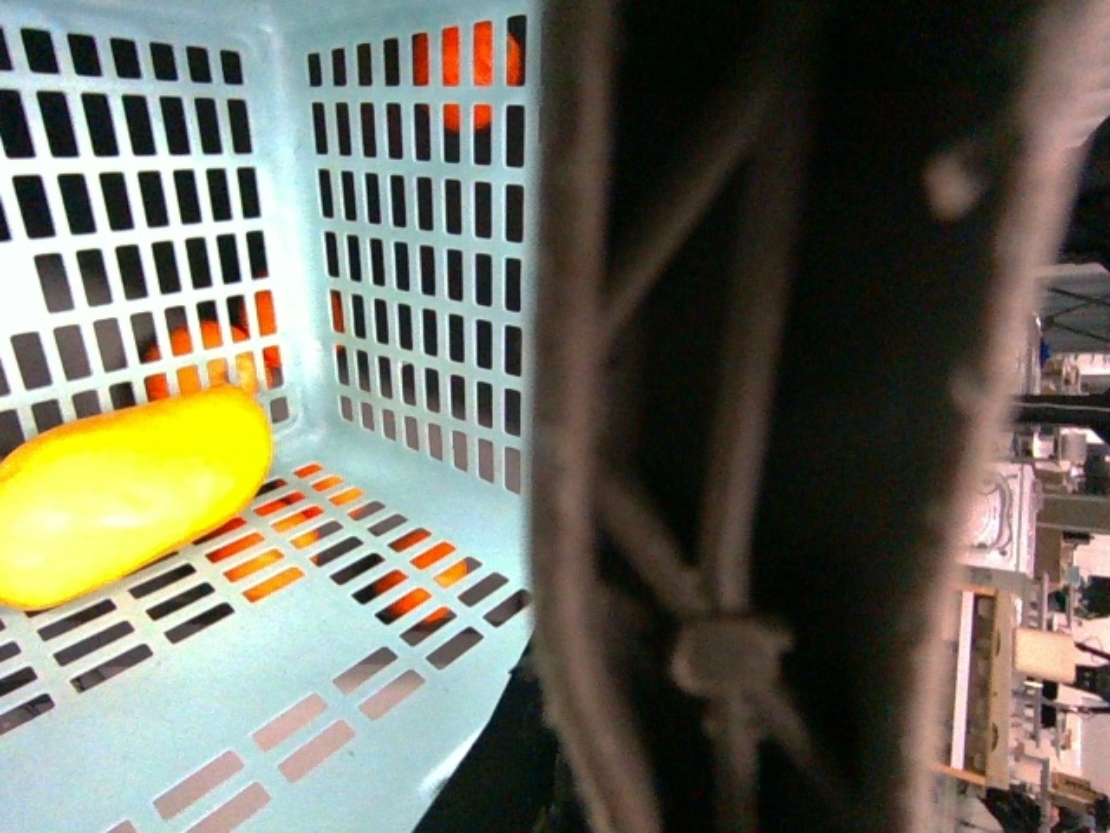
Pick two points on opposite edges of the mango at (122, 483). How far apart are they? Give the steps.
Real span ≈ 5.7 cm
Opposite edges: (96, 417), (152, 559)
Apparent span = √((152 − 96)² + (559 − 417)²) = 153 px
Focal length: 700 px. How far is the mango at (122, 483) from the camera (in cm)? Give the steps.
Depth = focal length × real span ÷ apparent span = 700 × 5.7 ÷ 153 = 26.1 cm
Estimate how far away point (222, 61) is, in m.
0.269
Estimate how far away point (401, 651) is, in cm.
24.5
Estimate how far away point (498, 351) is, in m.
0.281
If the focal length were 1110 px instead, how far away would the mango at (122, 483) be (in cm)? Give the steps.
Depth = focal length × real span ÷ apparent span = 1110 × 5.7 ÷ 153 = 41.4 cm
